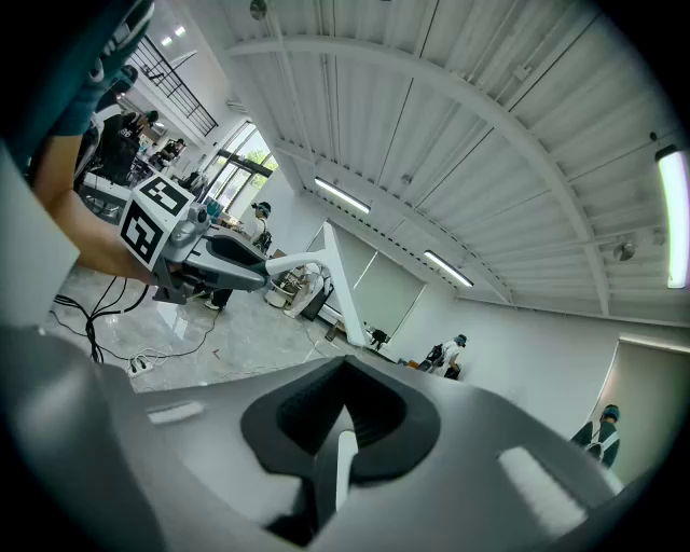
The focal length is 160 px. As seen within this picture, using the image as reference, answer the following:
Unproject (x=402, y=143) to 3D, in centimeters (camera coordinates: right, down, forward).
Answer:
(67.2, -154.0, 156.4)

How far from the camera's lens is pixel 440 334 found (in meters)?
4.46

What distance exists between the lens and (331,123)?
1.80 metres

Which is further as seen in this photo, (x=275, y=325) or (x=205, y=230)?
(x=275, y=325)

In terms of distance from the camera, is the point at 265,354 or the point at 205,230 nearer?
the point at 205,230

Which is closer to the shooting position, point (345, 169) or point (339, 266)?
point (339, 266)

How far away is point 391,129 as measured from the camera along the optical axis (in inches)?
57.55

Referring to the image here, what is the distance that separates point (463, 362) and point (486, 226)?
3.16 meters

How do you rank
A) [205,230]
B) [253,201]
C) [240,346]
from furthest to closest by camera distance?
[253,201] → [240,346] → [205,230]

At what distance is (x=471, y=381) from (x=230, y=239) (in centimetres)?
438.5

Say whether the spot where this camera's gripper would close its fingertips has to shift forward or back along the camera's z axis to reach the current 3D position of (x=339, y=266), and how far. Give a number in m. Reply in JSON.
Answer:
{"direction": "forward", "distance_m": 0.131}

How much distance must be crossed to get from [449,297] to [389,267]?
2.22 m

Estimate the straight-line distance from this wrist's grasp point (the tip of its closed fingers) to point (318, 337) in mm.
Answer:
3716

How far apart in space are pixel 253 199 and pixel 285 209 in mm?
1258

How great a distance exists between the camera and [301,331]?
3271 mm

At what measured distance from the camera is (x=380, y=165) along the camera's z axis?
2.14m

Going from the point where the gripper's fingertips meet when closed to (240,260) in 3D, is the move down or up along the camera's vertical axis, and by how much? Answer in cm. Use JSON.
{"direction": "up", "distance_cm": 7.6}

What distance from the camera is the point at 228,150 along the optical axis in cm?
527.5

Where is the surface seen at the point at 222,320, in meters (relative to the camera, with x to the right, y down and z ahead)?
(-1.714, 0.647, 1.917)

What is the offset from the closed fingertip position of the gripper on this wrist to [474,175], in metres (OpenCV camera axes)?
(1.399, -1.123, 1.215)

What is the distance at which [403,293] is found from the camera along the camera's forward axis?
493.0cm

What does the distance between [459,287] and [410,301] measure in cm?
164.7

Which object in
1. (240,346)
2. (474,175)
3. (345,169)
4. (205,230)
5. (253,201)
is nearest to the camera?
(205,230)

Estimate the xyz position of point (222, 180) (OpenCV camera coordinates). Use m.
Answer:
(-5.086, -3.887, 5.253)

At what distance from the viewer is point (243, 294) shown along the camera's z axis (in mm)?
3045

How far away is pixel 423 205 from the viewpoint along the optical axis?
2.38m

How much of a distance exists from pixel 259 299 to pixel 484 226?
4362 millimetres
